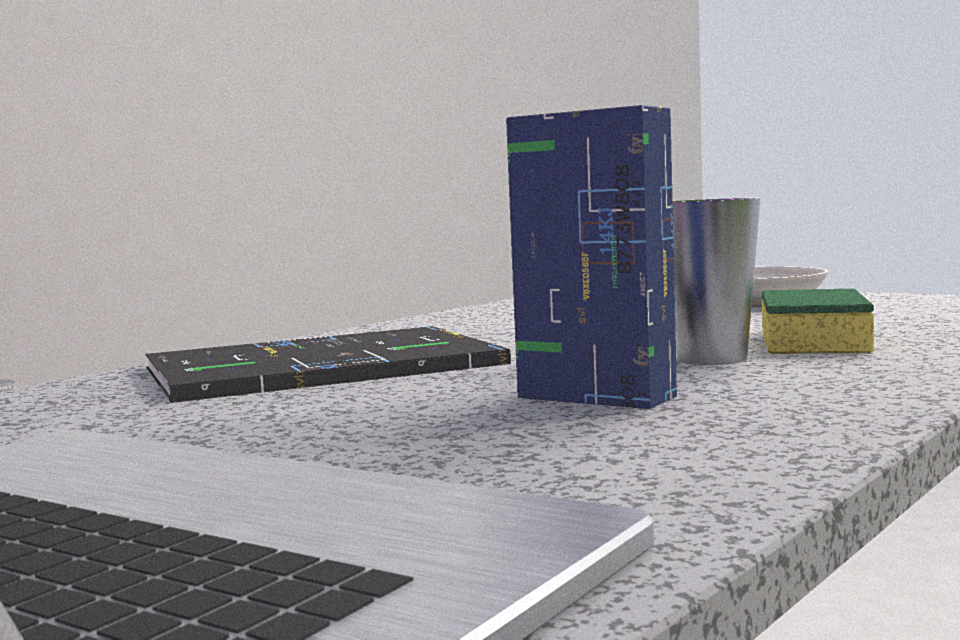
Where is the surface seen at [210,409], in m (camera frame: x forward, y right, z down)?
(0.661, -0.169, 0.056)

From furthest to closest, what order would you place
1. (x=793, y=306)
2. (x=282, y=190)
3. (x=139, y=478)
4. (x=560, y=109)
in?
(x=560, y=109)
(x=282, y=190)
(x=793, y=306)
(x=139, y=478)

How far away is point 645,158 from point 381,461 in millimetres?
224

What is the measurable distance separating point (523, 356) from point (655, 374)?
8.5cm

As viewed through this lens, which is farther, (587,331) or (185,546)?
(587,331)

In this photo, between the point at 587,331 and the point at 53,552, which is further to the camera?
the point at 587,331

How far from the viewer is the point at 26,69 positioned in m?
3.46

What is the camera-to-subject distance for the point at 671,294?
0.62m

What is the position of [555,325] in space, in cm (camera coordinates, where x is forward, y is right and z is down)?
(63.1, 4.5, 0.3)

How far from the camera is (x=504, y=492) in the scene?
0.41 meters

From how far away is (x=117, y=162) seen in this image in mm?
3696

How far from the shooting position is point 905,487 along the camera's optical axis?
1.604ft

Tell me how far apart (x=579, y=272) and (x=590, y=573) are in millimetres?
305

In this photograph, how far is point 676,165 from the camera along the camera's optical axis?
592.9 cm

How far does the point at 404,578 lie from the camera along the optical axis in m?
0.32

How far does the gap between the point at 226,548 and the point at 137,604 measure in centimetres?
5.1

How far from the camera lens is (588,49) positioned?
211.13 inches
